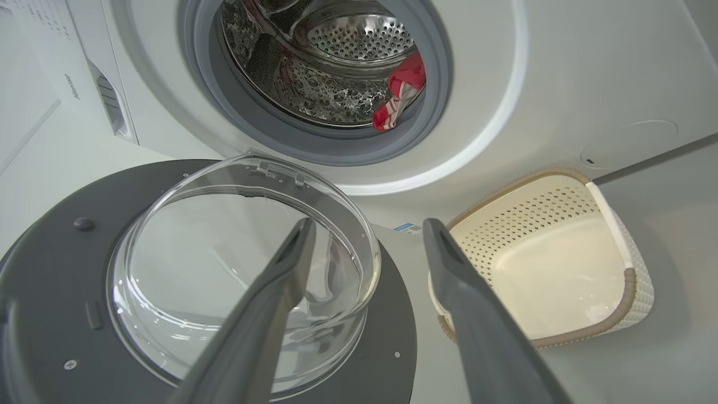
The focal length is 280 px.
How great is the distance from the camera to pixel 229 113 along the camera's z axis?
0.382 metres

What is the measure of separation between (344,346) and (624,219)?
41.5 centimetres

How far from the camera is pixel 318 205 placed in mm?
337

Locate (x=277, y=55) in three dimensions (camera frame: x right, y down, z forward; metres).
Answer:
(-0.167, -0.304, 0.572)

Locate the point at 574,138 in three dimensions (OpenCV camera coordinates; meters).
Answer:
(0.256, -0.074, 0.319)

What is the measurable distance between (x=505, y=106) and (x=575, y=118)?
0.249 ft

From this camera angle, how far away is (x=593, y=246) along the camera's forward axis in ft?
1.274

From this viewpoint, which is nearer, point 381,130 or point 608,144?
point 608,144

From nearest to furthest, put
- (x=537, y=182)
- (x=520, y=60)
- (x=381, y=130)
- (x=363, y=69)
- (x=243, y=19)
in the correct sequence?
(x=520, y=60) → (x=537, y=182) → (x=381, y=130) → (x=243, y=19) → (x=363, y=69)

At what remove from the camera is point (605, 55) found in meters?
0.227

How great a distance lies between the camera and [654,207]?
34.3cm

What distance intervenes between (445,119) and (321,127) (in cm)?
22.1

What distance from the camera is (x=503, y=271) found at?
0.500 m

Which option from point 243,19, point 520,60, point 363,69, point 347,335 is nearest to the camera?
point 520,60

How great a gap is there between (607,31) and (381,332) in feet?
1.231

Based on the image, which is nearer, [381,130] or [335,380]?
[335,380]

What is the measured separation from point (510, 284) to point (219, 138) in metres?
0.548

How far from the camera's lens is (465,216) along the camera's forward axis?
455 mm

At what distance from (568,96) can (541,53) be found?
2.68 inches

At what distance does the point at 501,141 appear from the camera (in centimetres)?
33.8

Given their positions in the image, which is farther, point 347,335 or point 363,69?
point 363,69

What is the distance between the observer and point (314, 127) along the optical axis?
0.474 metres

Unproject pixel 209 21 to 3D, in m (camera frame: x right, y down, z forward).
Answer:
(-0.145, -0.176, 0.264)
